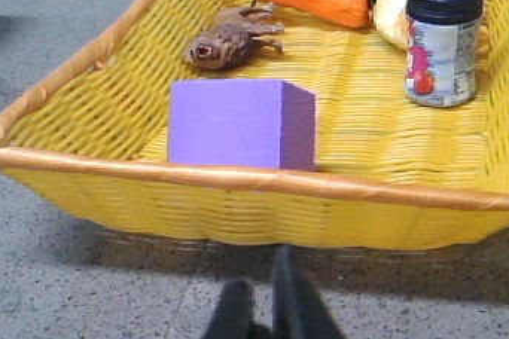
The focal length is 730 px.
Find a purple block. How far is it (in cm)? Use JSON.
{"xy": [238, 125], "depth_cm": 34.7}
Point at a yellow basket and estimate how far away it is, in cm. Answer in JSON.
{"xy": [276, 183], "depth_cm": 31.6}
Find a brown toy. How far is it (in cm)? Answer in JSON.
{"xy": [228, 40], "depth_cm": 54.8}
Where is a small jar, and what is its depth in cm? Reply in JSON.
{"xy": [442, 39], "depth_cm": 46.3}
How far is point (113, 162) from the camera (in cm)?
33.4
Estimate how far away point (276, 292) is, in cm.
10.6
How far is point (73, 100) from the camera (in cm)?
44.6
